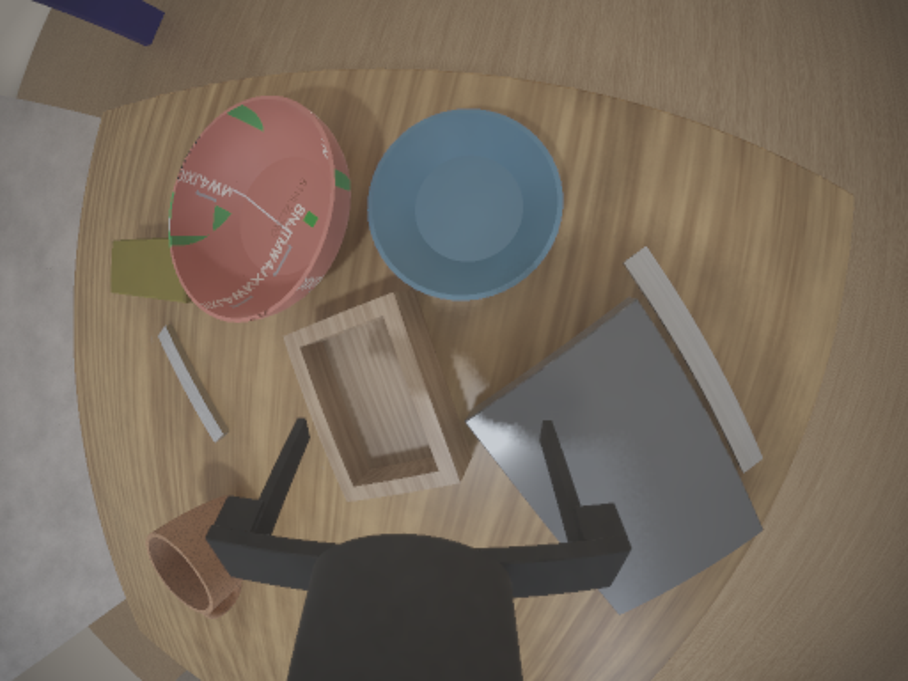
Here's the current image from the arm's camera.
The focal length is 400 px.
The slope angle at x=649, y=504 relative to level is 0°.
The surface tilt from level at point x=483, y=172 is 0°.
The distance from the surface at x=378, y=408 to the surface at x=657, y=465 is 15.5 cm.
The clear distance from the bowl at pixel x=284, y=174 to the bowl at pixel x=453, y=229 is 0.9 cm.
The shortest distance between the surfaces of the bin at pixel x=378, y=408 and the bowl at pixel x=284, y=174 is 1.3 cm.
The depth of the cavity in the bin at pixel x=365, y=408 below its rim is 2.4 cm.
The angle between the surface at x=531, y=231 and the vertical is 43°.
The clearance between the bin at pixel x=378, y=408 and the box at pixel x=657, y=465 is 0.9 cm.
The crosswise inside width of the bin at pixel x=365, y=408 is 5.3 cm.
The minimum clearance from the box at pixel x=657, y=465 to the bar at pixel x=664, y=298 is 0.6 cm.
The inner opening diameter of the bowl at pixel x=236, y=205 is 12.0 cm.
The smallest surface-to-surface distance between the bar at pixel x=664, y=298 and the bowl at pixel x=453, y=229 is 4.2 cm.
